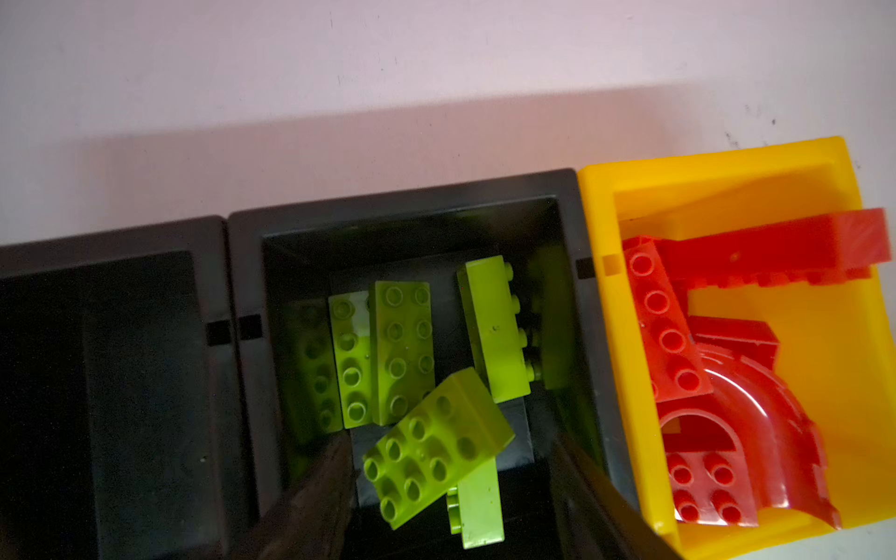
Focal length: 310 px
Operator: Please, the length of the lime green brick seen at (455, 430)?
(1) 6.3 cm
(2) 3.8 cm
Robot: (1) 6.3 cm
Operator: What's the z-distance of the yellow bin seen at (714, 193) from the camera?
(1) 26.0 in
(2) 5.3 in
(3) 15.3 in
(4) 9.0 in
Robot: (2) 5.3 in
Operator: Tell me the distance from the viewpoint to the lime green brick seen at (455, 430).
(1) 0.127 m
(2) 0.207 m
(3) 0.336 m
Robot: (1) 0.127 m
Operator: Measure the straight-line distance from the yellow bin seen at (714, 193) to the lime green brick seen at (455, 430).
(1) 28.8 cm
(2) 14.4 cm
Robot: (2) 14.4 cm
